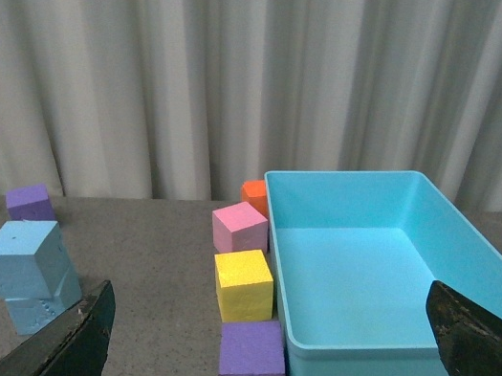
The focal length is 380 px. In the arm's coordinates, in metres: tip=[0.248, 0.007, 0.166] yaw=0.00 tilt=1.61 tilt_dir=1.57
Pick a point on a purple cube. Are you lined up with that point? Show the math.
Purple cube: pixel (251, 361)
Spot straight below the gripper: below the image
Offset right in the image ≈ 0.003 m
Offset up in the image ≈ 0.156 m
Image right, in the arm's axes = (cos(yaw), sin(yaw)) = (cos(0.00), sin(0.00)) = (1.000, 0.000)
Image up, in the arm's axes = (-sin(yaw), cos(yaw)) = (0.000, 1.000)
Move = offset right · image right + offset up · image up = 0.003 · (1.000, 0.000) + 0.156 · (0.000, 1.000) = (0.003, 0.156) m
New position = tip + move = (0.248, 0.007) + (0.003, 0.156) = (0.251, 0.163) m
Distance to move = √(0.003² + 0.156²) = 0.156 m
Lined up (within 0.02 m)? 0.156 ≥ 0.02, so no
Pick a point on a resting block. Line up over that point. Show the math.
Resting block: pixel (238, 227)
Spot straight below the gripper: below the image
Offset right in the image ≈ -0.007 m
Offset up in the image ≈ 0.368 m
Image right, in the arm's axes = (cos(yaw), sin(yaw)) = (cos(0.00), sin(0.00)) = (1.000, 0.000)
Image up, in the arm's axes = (-sin(yaw), cos(yaw)) = (0.000, 1.000)
Move = offset right · image right + offset up · image up = -0.007 · (1.000, 0.000) + 0.368 · (0.000, 1.000) = (-0.007, 0.368) m
New position = tip + move = (0.248, 0.007) + (-0.007, 0.368) = (0.241, 0.375) m
Distance to move = √((-0.007)² + 0.368²) = 0.368 m
Already lined up (within 0.02 m)? 0.368 ≥ 0.02, so no
